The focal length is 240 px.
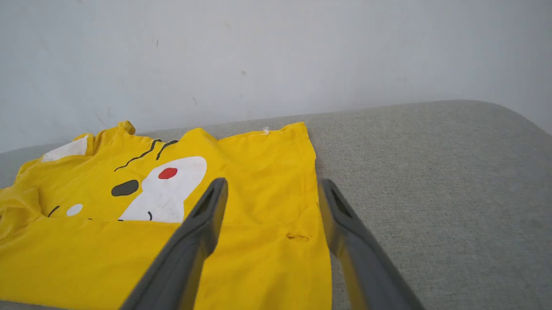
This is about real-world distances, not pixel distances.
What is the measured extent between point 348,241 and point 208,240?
0.047 meters

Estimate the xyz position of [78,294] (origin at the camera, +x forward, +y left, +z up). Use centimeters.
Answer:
(18.7, 16.4, -11.6)

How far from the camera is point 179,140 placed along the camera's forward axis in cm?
38.6

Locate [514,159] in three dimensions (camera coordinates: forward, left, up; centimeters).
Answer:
(25.2, -26.2, -0.5)

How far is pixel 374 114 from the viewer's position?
37.0cm

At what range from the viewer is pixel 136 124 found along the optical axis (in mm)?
584

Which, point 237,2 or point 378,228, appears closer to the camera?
point 378,228

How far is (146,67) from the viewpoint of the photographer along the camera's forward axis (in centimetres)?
48.5

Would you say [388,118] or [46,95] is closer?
[388,118]

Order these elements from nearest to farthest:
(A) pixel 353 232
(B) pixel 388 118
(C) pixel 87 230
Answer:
(A) pixel 353 232, (C) pixel 87 230, (B) pixel 388 118

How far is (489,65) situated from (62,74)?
87.9 centimetres

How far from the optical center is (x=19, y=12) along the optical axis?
42.4cm

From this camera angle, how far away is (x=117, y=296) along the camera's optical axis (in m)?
0.183

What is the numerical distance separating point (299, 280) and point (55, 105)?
0.721 meters

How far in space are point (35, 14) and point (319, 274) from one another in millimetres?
667

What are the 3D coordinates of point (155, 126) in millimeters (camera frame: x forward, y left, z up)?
(584, 299, 72)

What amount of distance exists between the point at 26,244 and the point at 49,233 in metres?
0.025

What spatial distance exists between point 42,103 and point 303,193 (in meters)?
0.711

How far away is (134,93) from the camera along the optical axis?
1.729 feet

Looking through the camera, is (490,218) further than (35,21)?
No

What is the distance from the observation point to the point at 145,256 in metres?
0.205

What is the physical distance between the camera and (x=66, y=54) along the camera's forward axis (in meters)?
0.477

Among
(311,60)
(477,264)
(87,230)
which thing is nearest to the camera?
(477,264)
